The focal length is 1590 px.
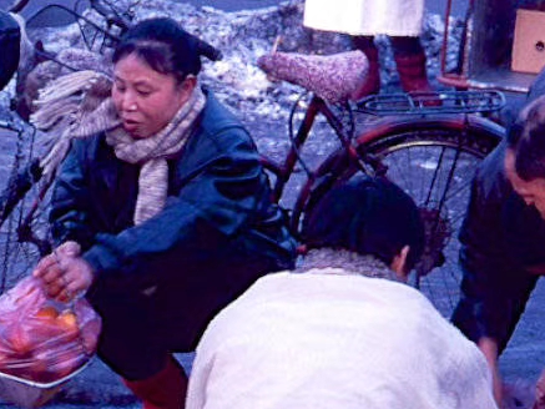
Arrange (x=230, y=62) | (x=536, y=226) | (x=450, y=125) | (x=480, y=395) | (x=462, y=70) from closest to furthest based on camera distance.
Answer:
(x=480, y=395) < (x=536, y=226) < (x=450, y=125) < (x=462, y=70) < (x=230, y=62)

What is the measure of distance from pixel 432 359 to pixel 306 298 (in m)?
0.29

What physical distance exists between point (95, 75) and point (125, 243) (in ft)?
1.80

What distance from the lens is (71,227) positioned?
4878 mm

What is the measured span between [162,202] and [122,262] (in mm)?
270

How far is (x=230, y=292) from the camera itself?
490cm

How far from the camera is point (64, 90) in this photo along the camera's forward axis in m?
4.77

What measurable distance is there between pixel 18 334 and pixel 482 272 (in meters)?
1.37

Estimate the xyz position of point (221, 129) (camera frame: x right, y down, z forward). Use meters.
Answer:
(-0.15, -0.22, 4.72)

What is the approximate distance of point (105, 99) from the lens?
476 centimetres

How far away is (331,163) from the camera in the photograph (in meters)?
6.20

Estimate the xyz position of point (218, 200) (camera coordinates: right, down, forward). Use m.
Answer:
(-0.16, -0.01, 4.68)

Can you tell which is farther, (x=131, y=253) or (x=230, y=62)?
(x=230, y=62)

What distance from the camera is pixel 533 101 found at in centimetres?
361

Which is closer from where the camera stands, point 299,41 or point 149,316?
point 149,316

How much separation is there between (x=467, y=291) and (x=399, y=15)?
3.96m

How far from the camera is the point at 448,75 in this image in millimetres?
8052

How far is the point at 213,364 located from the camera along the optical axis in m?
3.24

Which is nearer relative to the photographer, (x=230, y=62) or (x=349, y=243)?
(x=349, y=243)

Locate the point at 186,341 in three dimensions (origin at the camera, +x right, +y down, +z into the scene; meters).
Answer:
(-0.26, 0.42, 4.87)

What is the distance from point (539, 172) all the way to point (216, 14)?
7673mm

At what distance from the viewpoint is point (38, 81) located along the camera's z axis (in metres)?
6.31

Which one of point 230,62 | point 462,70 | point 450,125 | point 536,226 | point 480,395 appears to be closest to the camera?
point 480,395
